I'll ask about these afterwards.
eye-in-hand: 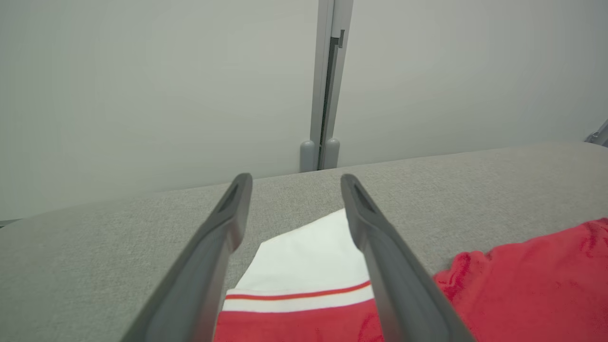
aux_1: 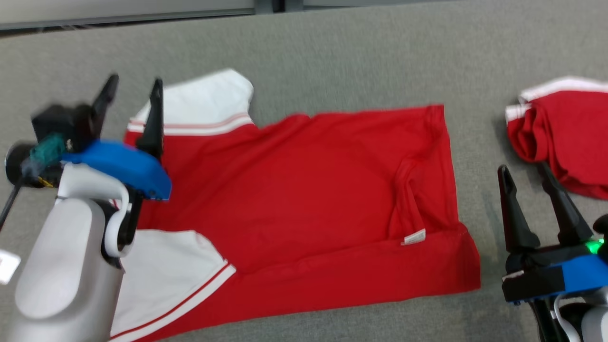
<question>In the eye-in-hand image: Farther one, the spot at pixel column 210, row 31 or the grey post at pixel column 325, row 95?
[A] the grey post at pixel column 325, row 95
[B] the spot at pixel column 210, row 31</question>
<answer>[A] the grey post at pixel column 325, row 95</answer>
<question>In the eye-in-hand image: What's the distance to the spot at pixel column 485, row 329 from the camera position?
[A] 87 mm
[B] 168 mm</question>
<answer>[B] 168 mm</answer>
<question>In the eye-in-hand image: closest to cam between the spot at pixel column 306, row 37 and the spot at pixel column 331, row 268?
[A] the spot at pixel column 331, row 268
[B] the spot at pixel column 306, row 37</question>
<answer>[A] the spot at pixel column 331, row 268</answer>
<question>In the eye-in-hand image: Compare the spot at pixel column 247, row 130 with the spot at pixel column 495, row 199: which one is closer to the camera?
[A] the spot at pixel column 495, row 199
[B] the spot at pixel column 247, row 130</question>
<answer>[A] the spot at pixel column 495, row 199</answer>
